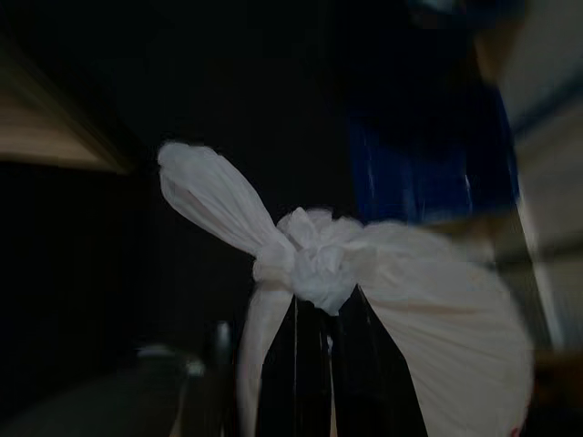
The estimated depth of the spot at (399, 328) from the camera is 119 millimetres.
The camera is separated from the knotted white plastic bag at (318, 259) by 99 millimetres.
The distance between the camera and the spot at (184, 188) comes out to 116 millimetres.
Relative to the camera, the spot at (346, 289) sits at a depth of 85 millimetres.
